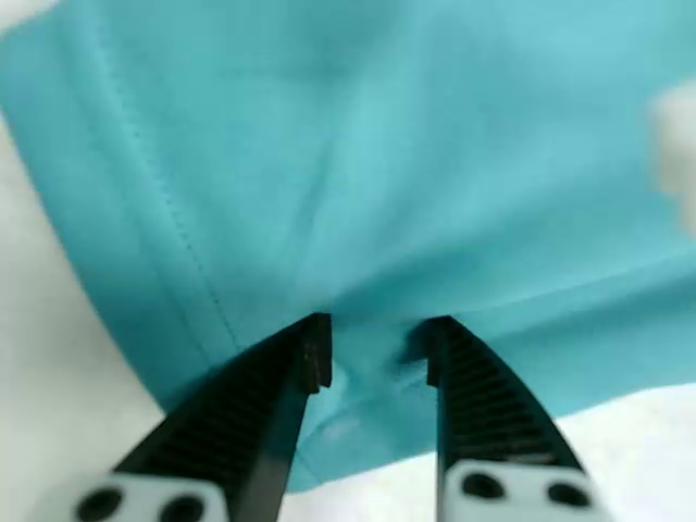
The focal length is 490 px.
The straight-line distance between the surface at (233, 244) and the surface at (467, 476) is 73 mm.
Of the surface at (337, 401) and the surface at (323, 150), the more distant from the viewpoint is the surface at (337, 401).
Measured from the camera, the surface at (467, 476) is 76 mm away.
Of the surface at (248, 378) and the surface at (349, 306), the one sitting further away is the surface at (349, 306).
Seen from the camera, the surface at (657, 506) lies at a depth of 161 mm.
The surface at (337, 401) lies at a distance from the surface at (657, 506) of about 114 mm.
